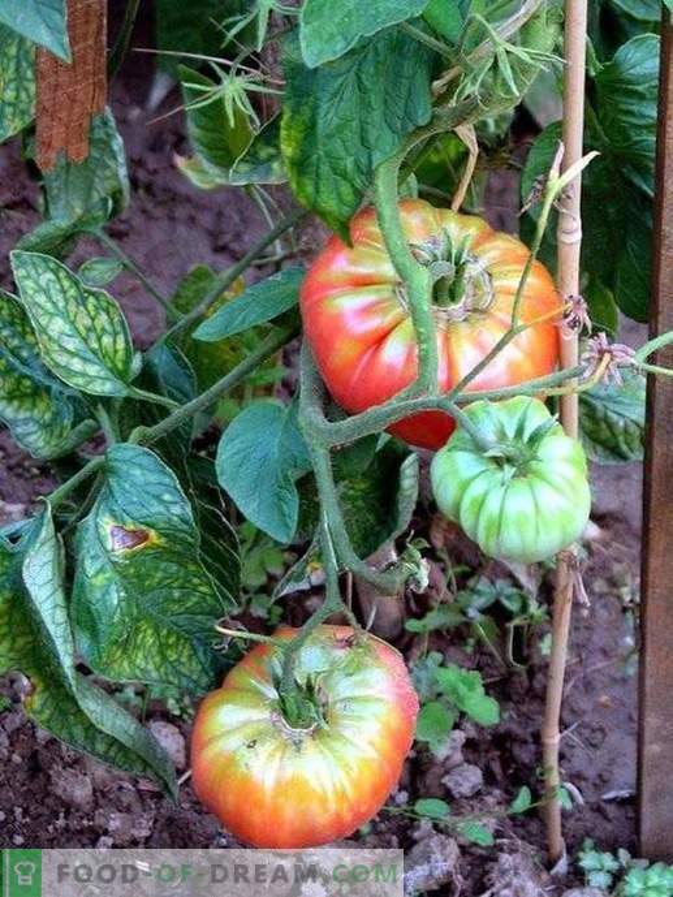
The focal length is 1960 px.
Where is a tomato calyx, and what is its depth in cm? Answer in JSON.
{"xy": [454, 277], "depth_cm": 76.1}
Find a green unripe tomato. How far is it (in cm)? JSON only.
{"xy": [514, 482], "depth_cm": 68.6}
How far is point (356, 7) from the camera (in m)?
0.67
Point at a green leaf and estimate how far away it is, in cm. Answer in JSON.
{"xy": [145, 579], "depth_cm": 80.0}
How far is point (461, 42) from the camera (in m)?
0.71
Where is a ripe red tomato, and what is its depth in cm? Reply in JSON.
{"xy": [462, 314], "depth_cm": 75.9}
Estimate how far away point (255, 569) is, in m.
1.10
